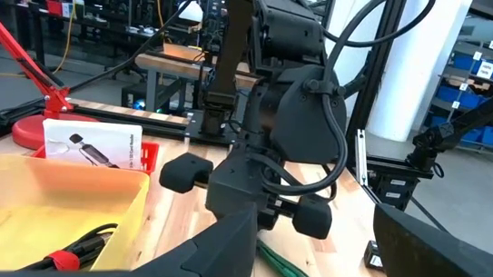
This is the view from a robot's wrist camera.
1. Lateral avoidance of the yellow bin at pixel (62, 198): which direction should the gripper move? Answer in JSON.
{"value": "right"}
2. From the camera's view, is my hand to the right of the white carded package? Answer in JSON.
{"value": true}
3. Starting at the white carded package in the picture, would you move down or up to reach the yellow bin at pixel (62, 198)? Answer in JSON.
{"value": "down"}
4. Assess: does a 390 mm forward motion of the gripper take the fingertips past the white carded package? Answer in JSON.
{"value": true}
